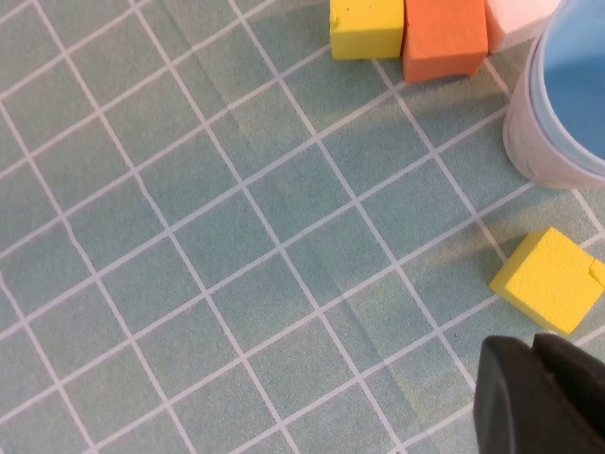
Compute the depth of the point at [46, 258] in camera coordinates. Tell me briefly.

It's 13.0 in away.

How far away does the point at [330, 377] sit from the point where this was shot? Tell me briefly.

About 12.0 in.

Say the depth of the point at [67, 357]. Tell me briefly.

12.6 in, roughly.

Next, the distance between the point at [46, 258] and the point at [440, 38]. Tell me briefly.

That's roughly 9.6 in.

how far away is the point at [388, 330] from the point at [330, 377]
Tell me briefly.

1.6 in or so.

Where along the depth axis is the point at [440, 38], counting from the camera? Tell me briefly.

That's 11.1 in.

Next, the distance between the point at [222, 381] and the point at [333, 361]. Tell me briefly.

Somewhere around 2.4 in.

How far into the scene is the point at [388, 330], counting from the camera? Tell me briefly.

About 12.0 in from the camera.

